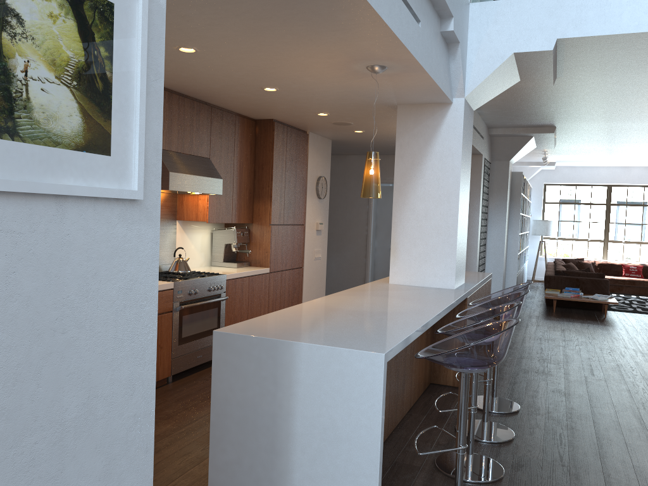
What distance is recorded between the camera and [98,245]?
1.19 metres

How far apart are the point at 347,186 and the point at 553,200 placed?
7.85 m

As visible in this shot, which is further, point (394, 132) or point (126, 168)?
point (394, 132)

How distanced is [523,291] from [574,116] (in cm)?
492

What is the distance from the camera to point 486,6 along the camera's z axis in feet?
15.8

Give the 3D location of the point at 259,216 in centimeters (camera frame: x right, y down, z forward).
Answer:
(-72, -29, 625)

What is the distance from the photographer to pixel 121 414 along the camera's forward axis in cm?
129

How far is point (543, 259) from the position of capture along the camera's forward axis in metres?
14.7

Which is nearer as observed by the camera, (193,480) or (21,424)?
(21,424)

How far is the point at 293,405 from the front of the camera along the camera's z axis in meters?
2.68

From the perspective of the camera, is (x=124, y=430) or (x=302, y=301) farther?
(x=302, y=301)

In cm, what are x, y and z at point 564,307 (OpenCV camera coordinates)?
(429, 116, 1001)

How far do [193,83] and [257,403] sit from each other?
2.88 metres

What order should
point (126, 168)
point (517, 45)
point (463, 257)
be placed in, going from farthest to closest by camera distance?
point (463, 257)
point (517, 45)
point (126, 168)

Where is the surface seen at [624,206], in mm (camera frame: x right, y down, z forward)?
(7622, -922, 14215)

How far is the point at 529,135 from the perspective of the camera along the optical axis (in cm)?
912

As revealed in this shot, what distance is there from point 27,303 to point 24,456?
289mm

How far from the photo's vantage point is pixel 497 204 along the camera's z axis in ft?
32.1

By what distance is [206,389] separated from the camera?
4.60 m

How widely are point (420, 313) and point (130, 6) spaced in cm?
278

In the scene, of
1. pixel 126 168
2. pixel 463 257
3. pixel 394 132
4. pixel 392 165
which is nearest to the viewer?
pixel 126 168

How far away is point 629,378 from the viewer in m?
5.47

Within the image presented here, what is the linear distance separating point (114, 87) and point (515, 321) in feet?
6.87
